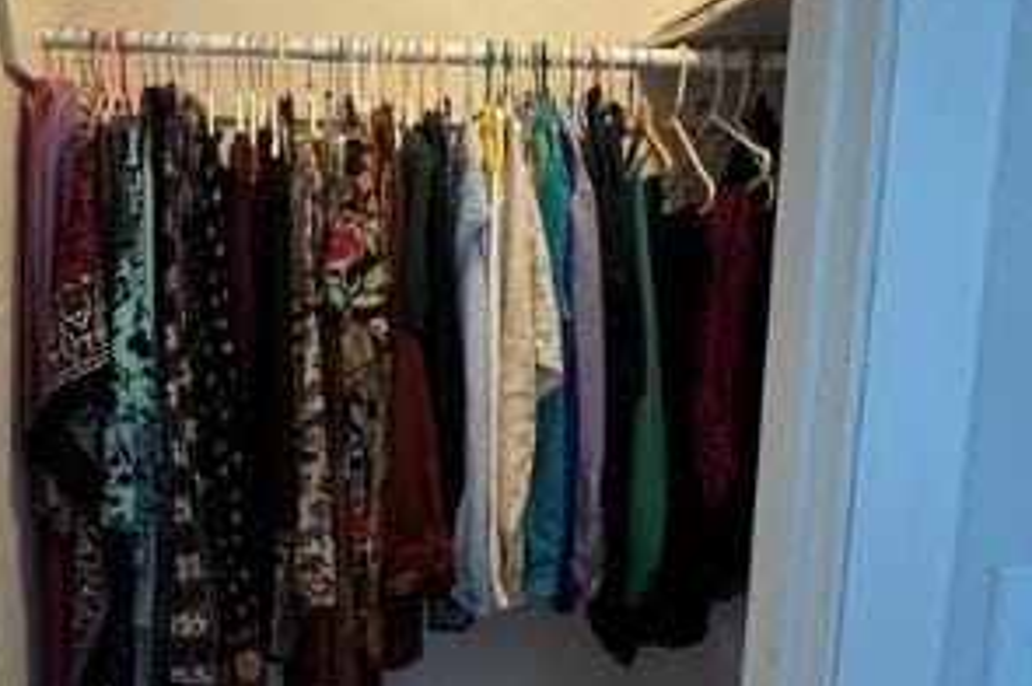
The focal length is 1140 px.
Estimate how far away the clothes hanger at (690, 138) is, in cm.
191.6
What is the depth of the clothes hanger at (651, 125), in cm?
190.7
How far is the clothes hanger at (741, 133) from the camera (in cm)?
187.1
